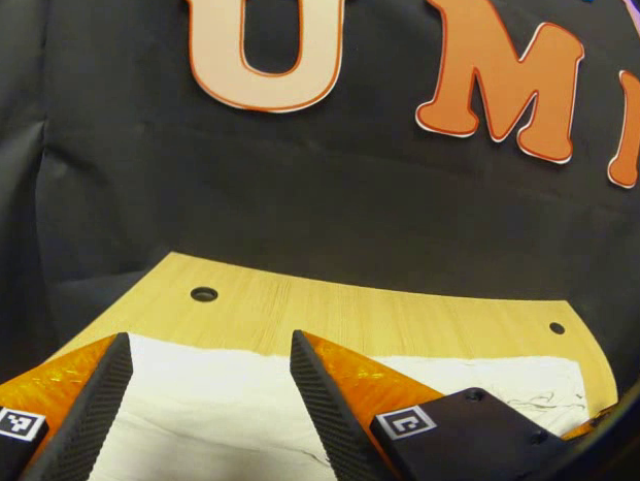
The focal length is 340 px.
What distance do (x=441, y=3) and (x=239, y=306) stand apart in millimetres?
755

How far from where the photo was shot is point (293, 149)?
574 millimetres

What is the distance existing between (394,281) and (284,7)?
0.648 meters

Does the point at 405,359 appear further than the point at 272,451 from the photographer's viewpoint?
Yes

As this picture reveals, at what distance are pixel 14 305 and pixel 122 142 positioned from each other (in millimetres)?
490

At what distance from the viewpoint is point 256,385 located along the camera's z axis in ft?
1.453

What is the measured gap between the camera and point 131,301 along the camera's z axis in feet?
1.787

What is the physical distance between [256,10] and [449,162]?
463mm

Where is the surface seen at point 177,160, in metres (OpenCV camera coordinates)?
(-0.276, -0.180, 0.587)

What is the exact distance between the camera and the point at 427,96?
1.692 ft

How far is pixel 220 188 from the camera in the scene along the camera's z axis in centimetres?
61.8

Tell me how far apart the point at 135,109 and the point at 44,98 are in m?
0.202

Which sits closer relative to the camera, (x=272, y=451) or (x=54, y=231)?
(x=272, y=451)

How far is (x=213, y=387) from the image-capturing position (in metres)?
0.419

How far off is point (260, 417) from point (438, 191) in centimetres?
52.1

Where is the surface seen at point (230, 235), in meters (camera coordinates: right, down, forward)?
(-0.187, -0.010, 0.674)

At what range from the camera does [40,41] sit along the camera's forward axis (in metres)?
0.347

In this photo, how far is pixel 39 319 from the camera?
1.824ft

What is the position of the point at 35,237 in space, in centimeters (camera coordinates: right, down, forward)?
(-59.0, 1.2, 50.6)

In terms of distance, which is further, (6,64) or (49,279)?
(49,279)

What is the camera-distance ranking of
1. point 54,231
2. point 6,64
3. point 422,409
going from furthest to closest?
point 54,231 → point 6,64 → point 422,409

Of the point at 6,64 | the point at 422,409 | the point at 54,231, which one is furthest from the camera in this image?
the point at 54,231

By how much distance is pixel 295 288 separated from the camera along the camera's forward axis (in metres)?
0.707
